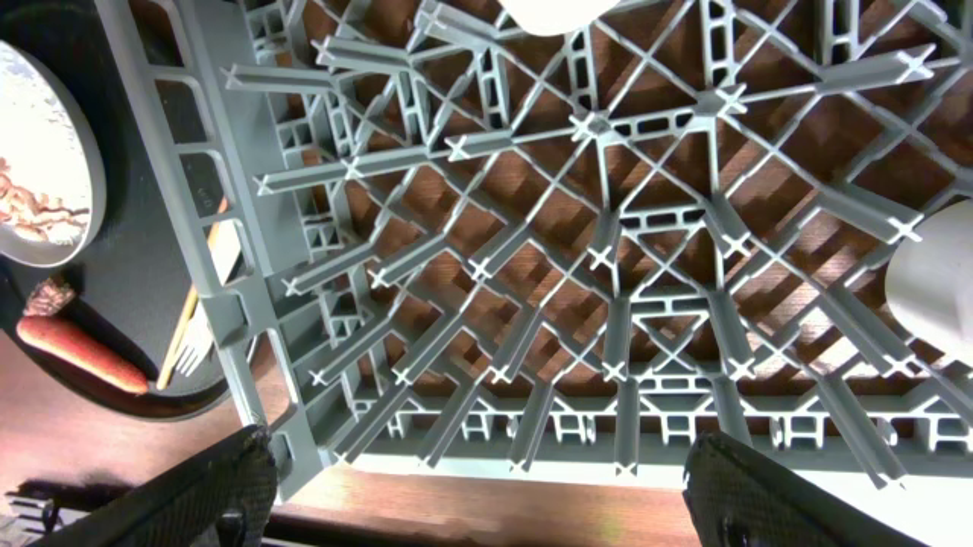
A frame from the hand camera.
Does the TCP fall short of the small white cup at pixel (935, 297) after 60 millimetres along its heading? Yes.
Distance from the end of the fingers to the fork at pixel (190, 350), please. 416 millimetres.
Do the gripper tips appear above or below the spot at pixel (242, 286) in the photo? Below.
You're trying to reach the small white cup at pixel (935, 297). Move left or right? Right.
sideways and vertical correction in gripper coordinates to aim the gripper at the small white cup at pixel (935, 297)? 188 millimetres to the right and 23 millimetres down.
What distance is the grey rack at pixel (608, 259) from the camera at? 234 millimetres.
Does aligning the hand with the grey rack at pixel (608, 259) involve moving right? Yes.
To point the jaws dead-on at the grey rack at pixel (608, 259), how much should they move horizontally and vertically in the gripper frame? 59 millimetres to the right and 20 millimetres down.
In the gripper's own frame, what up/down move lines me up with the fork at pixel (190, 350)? 166 millimetres down.
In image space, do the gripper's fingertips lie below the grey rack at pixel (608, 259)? Yes.
